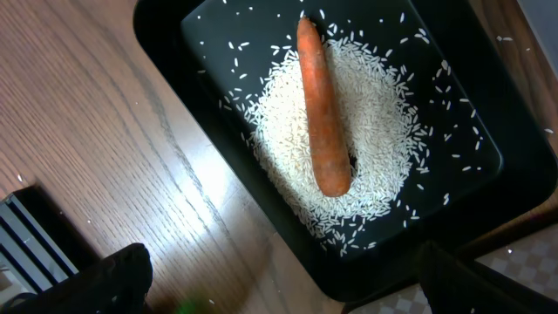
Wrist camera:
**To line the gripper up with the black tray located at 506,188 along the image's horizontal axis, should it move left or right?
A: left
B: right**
B

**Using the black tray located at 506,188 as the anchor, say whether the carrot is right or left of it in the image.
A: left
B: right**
A

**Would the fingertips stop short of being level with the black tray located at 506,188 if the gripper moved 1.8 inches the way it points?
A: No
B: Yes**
B

